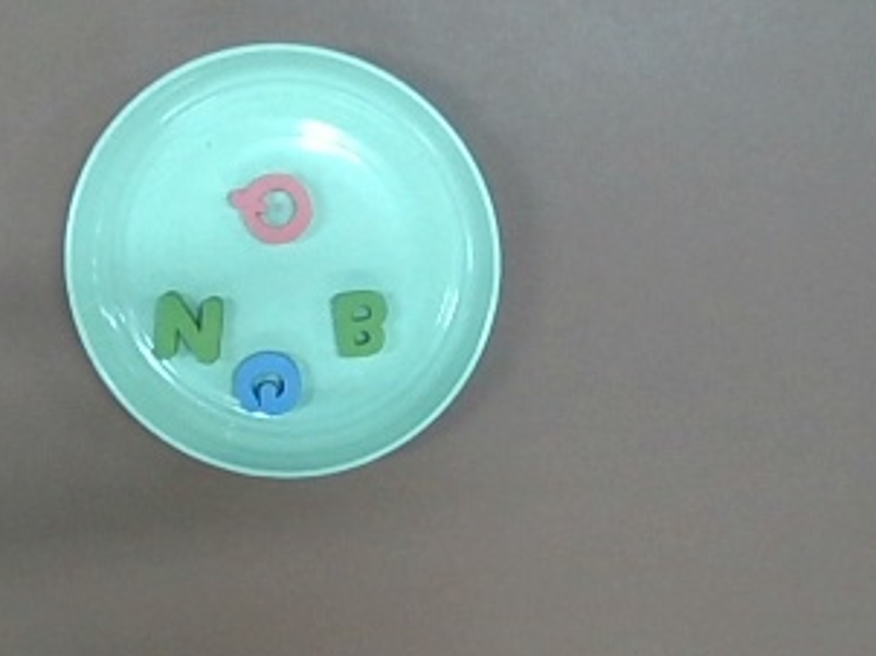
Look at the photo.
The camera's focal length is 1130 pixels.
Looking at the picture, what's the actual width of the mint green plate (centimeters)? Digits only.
19.6
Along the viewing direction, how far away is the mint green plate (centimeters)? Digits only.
52.8
